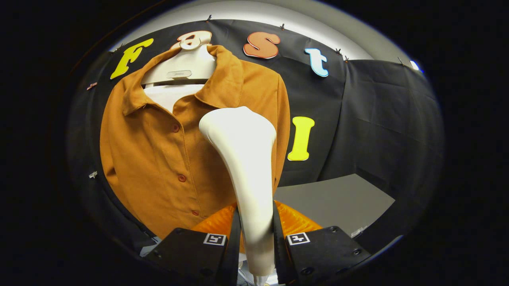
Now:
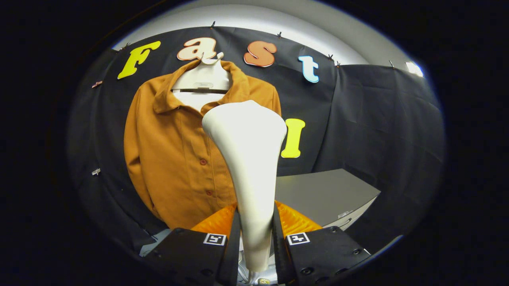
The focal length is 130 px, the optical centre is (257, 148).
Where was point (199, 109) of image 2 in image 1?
[170, 107]
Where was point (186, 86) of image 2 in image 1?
[160, 78]
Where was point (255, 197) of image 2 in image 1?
moved
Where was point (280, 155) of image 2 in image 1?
[287, 158]
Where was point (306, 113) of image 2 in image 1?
[316, 111]
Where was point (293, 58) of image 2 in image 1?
[299, 50]
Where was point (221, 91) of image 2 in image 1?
[203, 81]
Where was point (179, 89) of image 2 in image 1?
[152, 83]
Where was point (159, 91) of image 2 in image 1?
[127, 88]
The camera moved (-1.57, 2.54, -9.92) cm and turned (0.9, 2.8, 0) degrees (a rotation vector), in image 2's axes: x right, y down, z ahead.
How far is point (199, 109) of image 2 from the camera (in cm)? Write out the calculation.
In image 1: (170, 107)
Lens distortion: too large to triangulate
Depth: about 26.1 cm
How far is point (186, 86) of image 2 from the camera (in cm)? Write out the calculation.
In image 1: (160, 78)
Lens distortion: too large to triangulate
Depth: about 24.1 cm
